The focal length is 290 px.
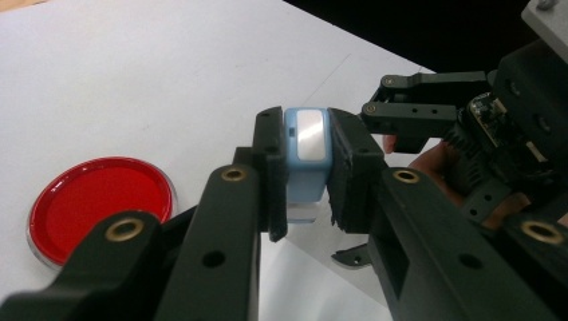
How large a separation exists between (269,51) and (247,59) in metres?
0.038

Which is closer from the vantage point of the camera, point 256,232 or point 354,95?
point 256,232

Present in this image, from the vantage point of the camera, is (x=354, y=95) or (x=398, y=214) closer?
(x=398, y=214)

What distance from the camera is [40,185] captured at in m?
0.188

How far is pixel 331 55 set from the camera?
382 mm

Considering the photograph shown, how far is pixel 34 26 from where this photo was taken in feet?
0.966

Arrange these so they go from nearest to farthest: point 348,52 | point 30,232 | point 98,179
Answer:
1. point 30,232
2. point 98,179
3. point 348,52

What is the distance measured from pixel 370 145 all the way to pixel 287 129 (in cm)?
3.1

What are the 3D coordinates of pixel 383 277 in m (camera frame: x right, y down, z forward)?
(0.027, 0.031, 0.077)

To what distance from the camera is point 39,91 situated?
0.239 meters

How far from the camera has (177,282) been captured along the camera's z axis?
4.8cm

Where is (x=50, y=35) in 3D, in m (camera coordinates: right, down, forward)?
(-0.234, -0.126, 0.289)

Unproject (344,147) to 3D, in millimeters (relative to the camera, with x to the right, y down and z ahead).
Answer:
(19, -4, 88)

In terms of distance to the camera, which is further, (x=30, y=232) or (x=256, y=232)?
(x=30, y=232)

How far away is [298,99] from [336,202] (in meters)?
0.229

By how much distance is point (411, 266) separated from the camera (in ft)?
0.197

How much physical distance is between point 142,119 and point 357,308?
21.9 centimetres

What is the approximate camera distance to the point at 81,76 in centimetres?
26.2

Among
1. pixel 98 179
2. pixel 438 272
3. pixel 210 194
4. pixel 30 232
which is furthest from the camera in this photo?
pixel 98 179

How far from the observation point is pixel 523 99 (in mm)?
126

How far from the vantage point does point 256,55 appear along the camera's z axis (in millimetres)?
349

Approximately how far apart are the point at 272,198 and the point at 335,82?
0.940 ft

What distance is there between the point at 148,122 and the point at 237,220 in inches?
8.44
